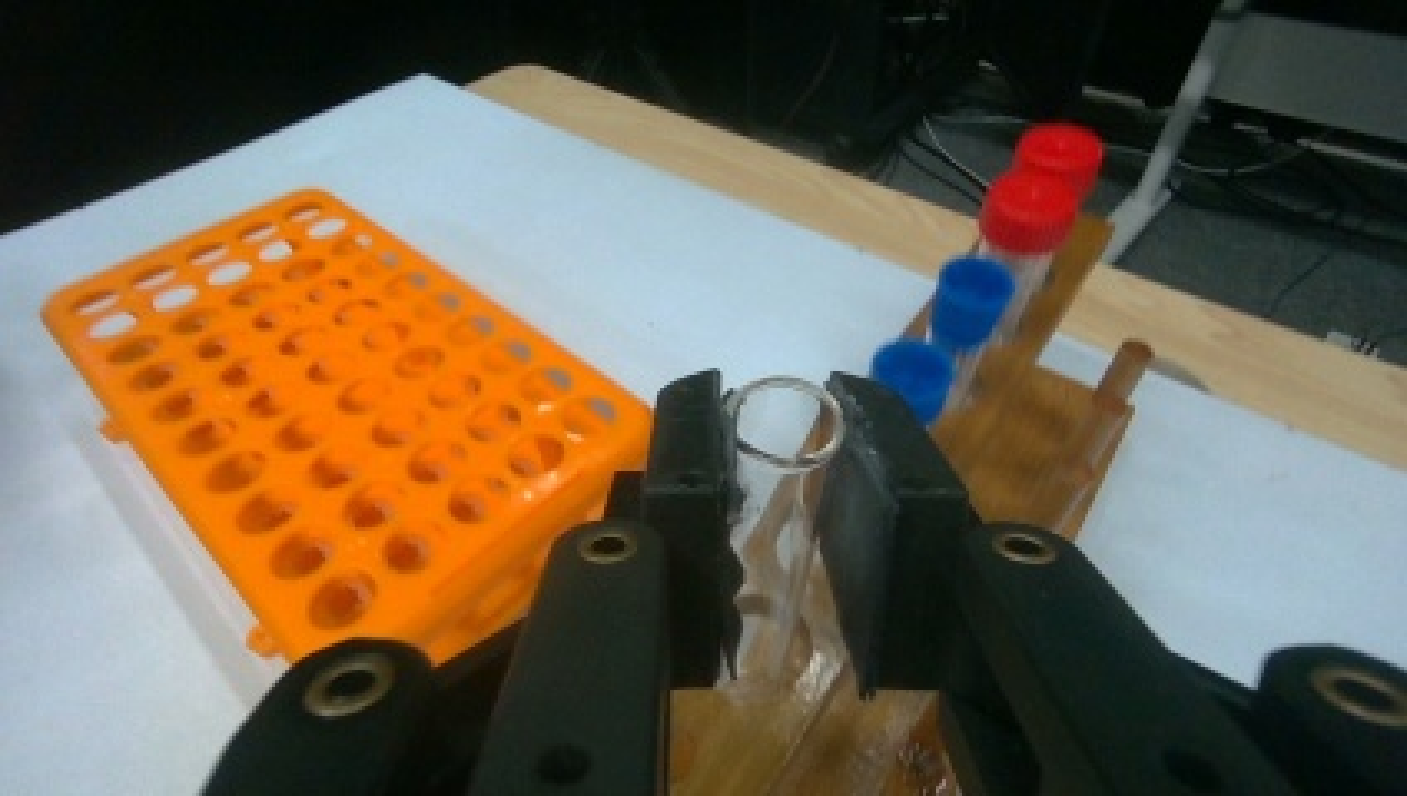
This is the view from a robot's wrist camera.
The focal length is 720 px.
Looking at a transparency of this image from its reverse side, is the orange rack near <373, 436> to the left or right?
Answer:
Right.
If this photo were cropped to just its right half, would most of the red cap near <1027, 207> survive the crop?
Answer:
Yes.
